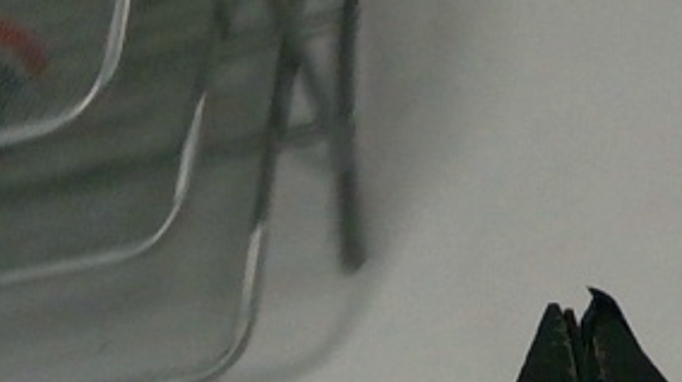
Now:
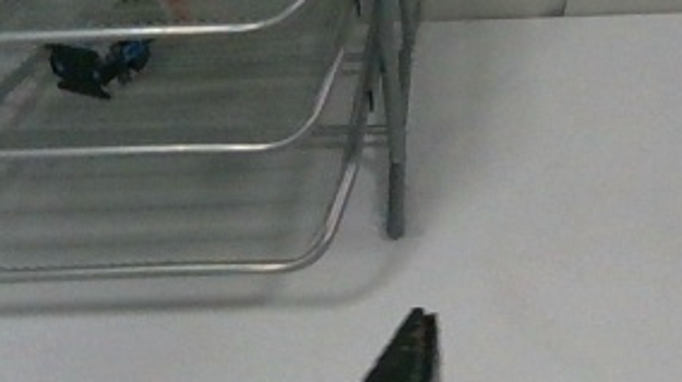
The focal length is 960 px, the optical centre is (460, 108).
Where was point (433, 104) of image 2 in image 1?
[391, 62]
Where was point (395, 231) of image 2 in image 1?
[353, 261]
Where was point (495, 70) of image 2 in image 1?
[461, 0]
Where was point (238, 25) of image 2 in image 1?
[38, 126]
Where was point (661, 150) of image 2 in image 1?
[664, 77]
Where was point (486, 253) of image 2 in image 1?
[461, 268]
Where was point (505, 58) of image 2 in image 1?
out of view
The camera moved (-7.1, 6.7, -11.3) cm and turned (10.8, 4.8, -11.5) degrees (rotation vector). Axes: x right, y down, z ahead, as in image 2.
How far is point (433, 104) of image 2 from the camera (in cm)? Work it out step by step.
In image 1: (391, 62)
Lens distortion: small
With the camera's turn undone = (391, 62) rotated by (-10.8, -4.8, 11.5) degrees = (301, 222)
Disparity in x = 301 - 433 = -132 px
Pixels from centre = 301 - 460 = -159 px
Depth = (focal length · move right - pixels from centre · move ahead) / disparity = (960 · (-7.1) - (-159) · (-11.3)) / (-132) = (-6816 - 1796.7) / (-132) = -8612.7 / (-132) = 65.2 cm
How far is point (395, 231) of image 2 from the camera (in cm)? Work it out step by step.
In image 1: (353, 261)
Lens distortion: small
With the camera's turn undone = (353, 261) rotated by (-10.8, -4.8, 11.5) degrees = (215, 422)
Disparity in y = 422 - 231 = 191 px
Pixels from centre = 422 - 108 = 314 px
Depth = (focal length · move down - pixels from centre · move ahead) / disparity = (960 · 6.7 - 314 · (-11.3)) / 191 = (6432 - (-3548.2)) / 191 = 9980.2 / 191 = 52.3 cm
